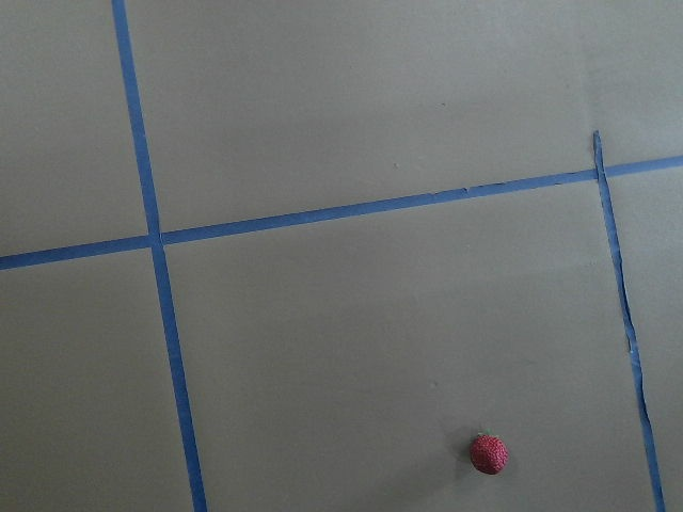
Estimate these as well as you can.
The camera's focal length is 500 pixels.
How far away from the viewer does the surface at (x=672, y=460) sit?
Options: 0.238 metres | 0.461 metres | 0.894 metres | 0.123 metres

0.461 metres

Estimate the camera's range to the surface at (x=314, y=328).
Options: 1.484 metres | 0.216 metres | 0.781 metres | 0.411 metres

0.411 metres

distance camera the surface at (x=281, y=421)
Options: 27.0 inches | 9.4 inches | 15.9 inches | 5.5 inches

15.9 inches

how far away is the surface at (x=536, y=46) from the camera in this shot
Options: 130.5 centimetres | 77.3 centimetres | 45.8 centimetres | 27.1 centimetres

45.8 centimetres

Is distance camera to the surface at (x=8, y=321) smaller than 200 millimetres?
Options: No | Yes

No

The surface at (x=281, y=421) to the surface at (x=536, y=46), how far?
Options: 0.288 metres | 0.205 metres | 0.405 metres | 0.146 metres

0.405 metres

